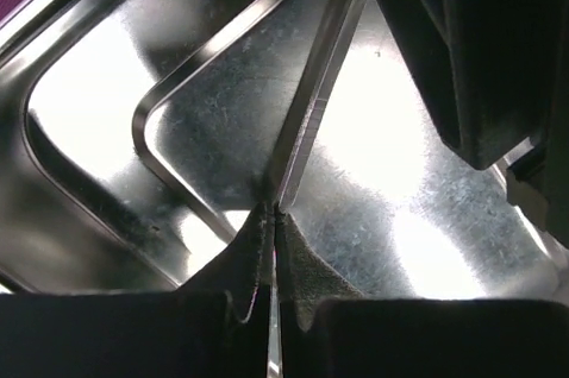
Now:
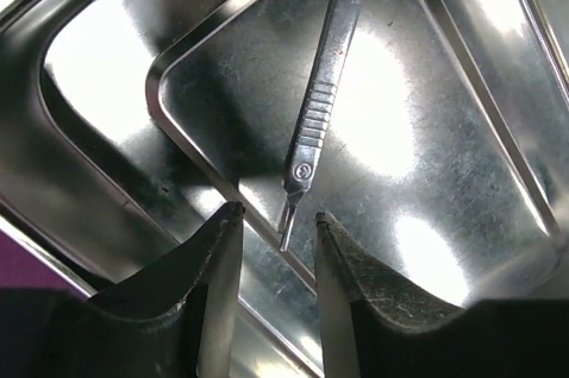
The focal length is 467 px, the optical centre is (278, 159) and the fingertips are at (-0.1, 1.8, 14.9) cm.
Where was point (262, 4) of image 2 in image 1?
[246, 40]
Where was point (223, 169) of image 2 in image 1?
[213, 206]
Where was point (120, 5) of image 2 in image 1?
[105, 45]
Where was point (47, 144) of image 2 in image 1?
[34, 190]
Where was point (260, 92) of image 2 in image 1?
[248, 127]
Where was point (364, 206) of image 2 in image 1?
[359, 237]
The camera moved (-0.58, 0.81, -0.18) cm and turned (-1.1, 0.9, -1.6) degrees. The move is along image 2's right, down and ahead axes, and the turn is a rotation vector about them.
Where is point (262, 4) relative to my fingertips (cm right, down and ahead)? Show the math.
In image 1: (246, 40)
Lens distortion: small
Without the rotation = (246, 40) rotated by (1.1, -0.9, 1.6) degrees = (242, 29)
Disparity in y = 29 - 4 = 25 px
Pixels from centre = 29 - 159 = -130 px
Depth = (focal length × move down - pixels from centre × move ahead) / disparity = (467 × 0.81 - (-130) × (-0.18)) / 25 = (378.27 - 23.4) / 25 = 354.87 / 25 = 14.2 cm
Right of the camera = (x - centre x) × depth / focal length = (262 - 278) × 14.2 / 467 = -0.5 cm
Down from the camera = (y - centre y) × depth / focal length = (4 - 159) × 14.2 / 467 = -4.7 cm
From the fingertips = (right, down, depth) - fingertips = (-0.5, -4.7, 14.2) - (-0.1, 1.8, 14.9) = (-0.4, -6.5, -0.7) cm
Would the fingertips close on that exact spot? no
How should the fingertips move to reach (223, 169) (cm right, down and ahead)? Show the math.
In image 1: (213, 206)
Lens distortion: small
Without the rotation = (213, 206) rotated by (1.1, -0.9, 1.6) degrees = (204, 195)
Disparity in y = 195 - 169 = 26 px
Pixels from centre = 195 - 159 = 36 px
Depth = (focal length × move down - pixels from centre × move ahead) / disparity = (467 × 0.81 - 36 × (-0.18)) / 26 = (378.27 - (-6.48)) / 26 = 384.75 / 26 = 14.8 cm
Right of the camera = (x - centre x) × depth / focal length = (223 - 278) × 14.8 / 467 = -1.7 cm
Down from the camera = (y - centre y) × depth / focal length = (169 - 159) × 14.8 / 467 = 0.3 cm
From the fingertips = (right, down, depth) - fingertips = (-1.7, 0.3, 14.8) - (-0.1, 1.8, 14.9) = (-1.6, -1.5, -0.1) cm
Would the fingertips close on that exact spot? maybe
